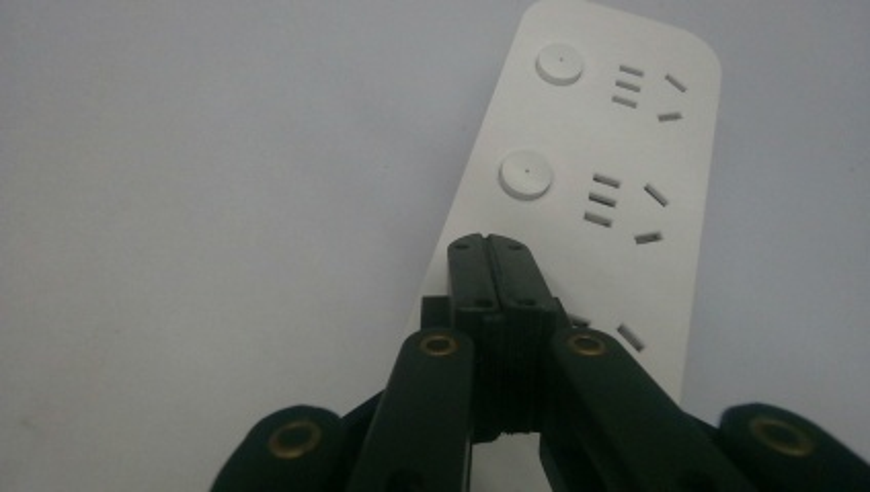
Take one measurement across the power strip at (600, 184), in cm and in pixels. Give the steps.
Actual size ≈ 6.7 cm
Opposite edges: (476, 138), (702, 223)
Size in the image = √((702 - 476)² + (223 - 138)²) = 241 px
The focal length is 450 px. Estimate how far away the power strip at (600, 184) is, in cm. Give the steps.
Distance = focal length × actual size / size in the image = 450 × 6.7 / 241 = 12.5 cm
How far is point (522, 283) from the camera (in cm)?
8.0
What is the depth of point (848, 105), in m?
0.184
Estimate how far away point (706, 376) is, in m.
0.140
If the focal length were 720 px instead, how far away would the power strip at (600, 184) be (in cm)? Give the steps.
Distance = focal length × actual size / size in the image = 720 × 6.7 / 241 = 20.0 cm
